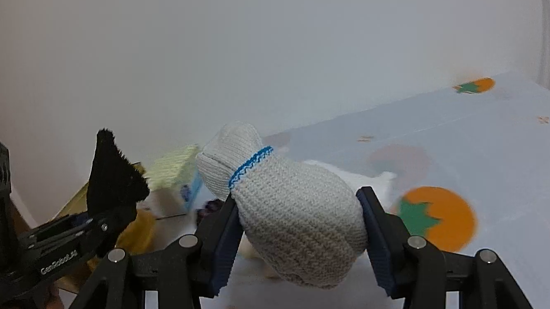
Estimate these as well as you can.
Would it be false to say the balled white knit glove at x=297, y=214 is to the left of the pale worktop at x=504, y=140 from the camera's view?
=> no
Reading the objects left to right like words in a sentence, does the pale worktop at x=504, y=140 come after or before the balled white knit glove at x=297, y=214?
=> after
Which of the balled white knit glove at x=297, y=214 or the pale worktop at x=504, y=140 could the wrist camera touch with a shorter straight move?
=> the balled white knit glove
